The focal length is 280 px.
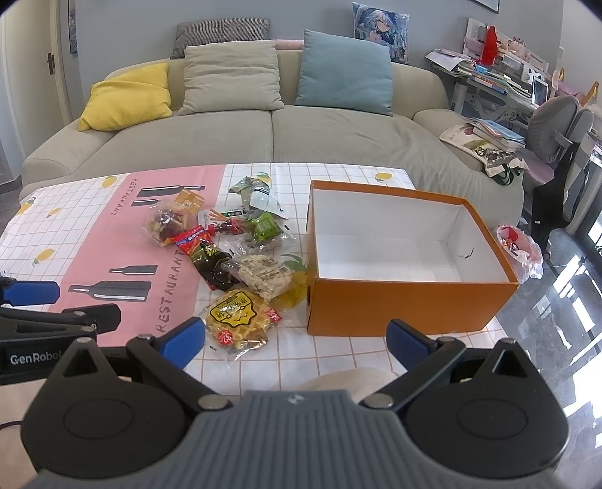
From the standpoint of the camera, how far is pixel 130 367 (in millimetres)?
75

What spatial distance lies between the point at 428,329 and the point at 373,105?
109.4 centimetres

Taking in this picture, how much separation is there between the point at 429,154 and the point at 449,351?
0.969m

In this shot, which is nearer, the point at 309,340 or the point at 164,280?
the point at 309,340

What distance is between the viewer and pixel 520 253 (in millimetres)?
809

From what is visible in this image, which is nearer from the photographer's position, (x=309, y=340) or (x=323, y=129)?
(x=309, y=340)

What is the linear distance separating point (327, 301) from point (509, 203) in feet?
3.350

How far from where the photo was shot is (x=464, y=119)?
3.554 ft

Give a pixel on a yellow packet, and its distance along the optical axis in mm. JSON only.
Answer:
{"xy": [239, 316], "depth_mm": 355}

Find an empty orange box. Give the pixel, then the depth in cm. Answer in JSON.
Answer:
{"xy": [410, 307], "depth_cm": 32.8}

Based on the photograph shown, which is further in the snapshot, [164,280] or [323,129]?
[323,129]

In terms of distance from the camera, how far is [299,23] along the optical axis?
1.132m

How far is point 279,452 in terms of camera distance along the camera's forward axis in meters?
0.041

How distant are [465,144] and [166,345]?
1.240m

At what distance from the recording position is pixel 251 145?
2.703 feet

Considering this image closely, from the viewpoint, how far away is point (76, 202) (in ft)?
1.909

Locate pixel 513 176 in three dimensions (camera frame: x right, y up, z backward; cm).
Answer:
(85.8, 30.6, -84.3)

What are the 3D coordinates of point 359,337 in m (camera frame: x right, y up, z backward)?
(0.086, -0.116, -0.374)

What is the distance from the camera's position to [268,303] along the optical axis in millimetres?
378
